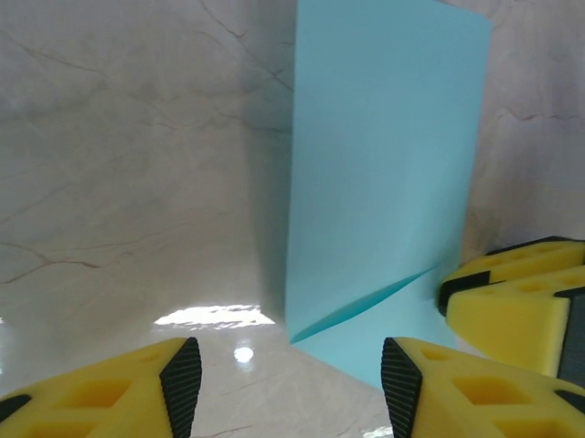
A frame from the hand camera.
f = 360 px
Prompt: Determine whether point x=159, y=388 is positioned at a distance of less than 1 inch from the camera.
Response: No

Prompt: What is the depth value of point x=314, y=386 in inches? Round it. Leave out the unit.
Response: 6

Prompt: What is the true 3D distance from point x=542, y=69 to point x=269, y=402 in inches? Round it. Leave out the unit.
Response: 8

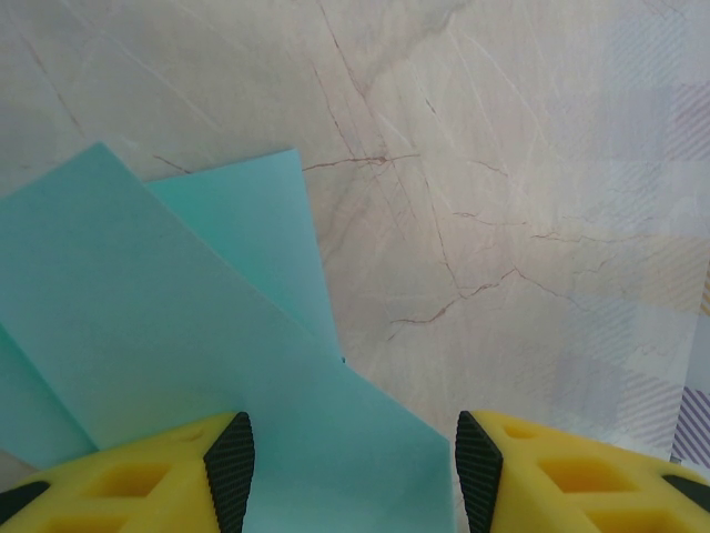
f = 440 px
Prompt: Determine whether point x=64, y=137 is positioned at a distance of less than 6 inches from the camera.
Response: Yes

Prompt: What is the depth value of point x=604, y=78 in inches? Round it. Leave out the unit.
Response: 8

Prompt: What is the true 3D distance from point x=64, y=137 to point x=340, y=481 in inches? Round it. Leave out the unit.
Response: 4

